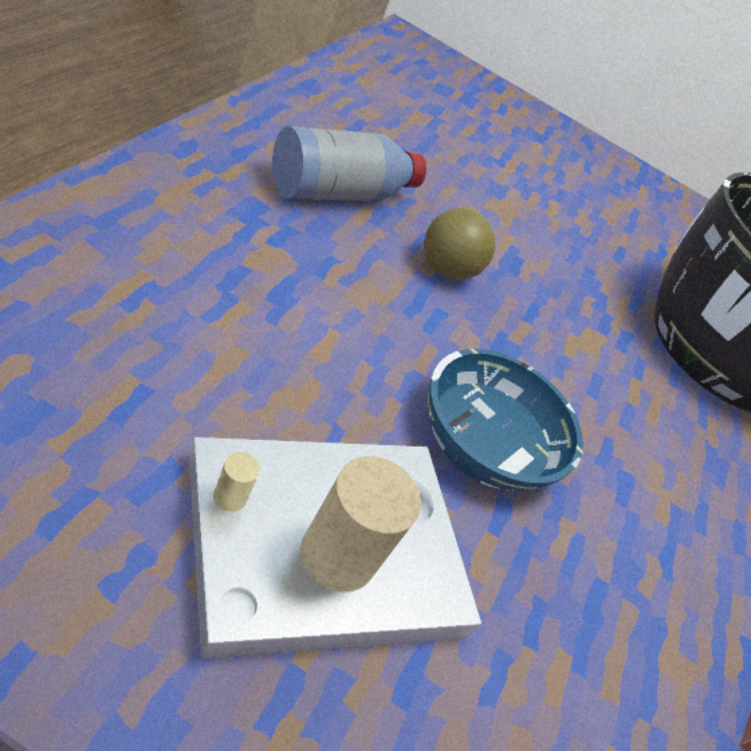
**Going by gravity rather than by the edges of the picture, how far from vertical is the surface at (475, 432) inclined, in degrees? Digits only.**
90

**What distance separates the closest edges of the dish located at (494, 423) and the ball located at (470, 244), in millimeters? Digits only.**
88

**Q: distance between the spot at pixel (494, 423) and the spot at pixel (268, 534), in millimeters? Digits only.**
190

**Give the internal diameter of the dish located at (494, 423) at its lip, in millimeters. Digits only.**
100

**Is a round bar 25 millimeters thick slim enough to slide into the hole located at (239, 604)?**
No.

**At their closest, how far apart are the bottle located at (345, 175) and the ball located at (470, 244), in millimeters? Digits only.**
48

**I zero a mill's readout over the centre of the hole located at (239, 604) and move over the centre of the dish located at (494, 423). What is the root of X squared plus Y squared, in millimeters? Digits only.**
217

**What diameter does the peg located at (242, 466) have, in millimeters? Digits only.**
18

